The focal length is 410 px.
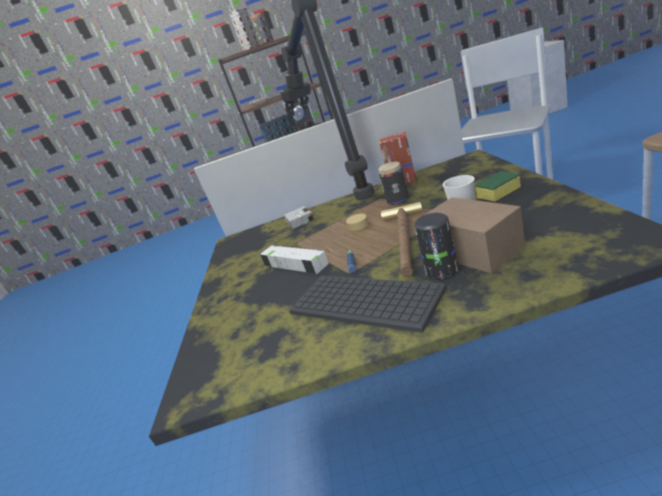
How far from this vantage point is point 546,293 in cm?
68.1

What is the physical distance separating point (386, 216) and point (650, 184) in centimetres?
112.0

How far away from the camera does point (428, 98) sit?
149.6cm

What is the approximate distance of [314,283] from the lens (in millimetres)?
923

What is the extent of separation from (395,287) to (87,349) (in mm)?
2296

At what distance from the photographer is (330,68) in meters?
1.200

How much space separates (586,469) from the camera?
1011 mm

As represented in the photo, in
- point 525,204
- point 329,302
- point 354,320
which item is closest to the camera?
point 354,320

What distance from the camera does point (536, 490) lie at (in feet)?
3.290

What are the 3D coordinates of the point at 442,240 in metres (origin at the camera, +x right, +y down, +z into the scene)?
(0.210, -0.013, 0.766)

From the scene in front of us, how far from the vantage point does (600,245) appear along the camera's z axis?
74.8 centimetres

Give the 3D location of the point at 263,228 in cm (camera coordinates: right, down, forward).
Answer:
(-23.2, -6.7, 139.7)

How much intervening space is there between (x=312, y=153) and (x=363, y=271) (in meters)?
0.737

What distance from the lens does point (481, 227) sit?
29.83 inches

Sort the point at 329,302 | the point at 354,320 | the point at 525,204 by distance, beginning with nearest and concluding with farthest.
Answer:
the point at 354,320, the point at 329,302, the point at 525,204

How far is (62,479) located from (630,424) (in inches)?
75.30

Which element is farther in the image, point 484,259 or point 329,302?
point 329,302

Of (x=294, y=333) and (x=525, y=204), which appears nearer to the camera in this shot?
(x=294, y=333)

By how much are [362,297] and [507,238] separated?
30.3 cm

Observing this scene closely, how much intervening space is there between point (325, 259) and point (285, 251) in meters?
0.126

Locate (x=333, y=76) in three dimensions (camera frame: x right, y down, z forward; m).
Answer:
(0.006, -0.512, 1.209)

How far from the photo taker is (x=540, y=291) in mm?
691

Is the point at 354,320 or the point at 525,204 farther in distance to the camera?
the point at 525,204
